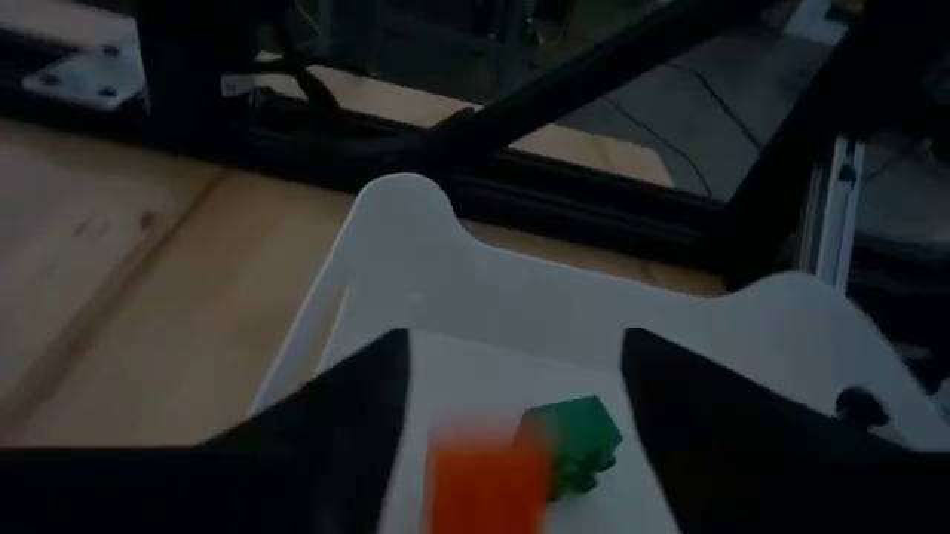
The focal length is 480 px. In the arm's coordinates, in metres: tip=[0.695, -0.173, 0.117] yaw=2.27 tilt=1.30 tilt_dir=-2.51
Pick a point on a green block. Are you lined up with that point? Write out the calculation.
Green block: pixel (576, 442)
Going straight down, the gripper lands: below the picture
Error right in the picture ≈ 0.039 m
Error up in the picture ≈ 0.022 m
Picture right, in the arm's axes = (cos(yaw), sin(yaw)) = (cos(2.27), sin(2.27)) = (-0.644, 0.765)
Picture up, in the arm's axes = (-sin(yaw), cos(yaw)) = (-0.765, -0.644)
Move = error right · picture right + error up · picture up = 0.039 · (-0.644, 0.765) + 0.022 · (-0.765, -0.644) = (-0.042, 0.016) m
New position = tip + move = (0.695, -0.173) + (-0.042, 0.016) = (0.653, -0.157) m
Distance to move = √((-0.042)² + 0.016²) = 0.045 m
Lined up (within 0.02 m)? 0.045 ≥ 0.02, so no
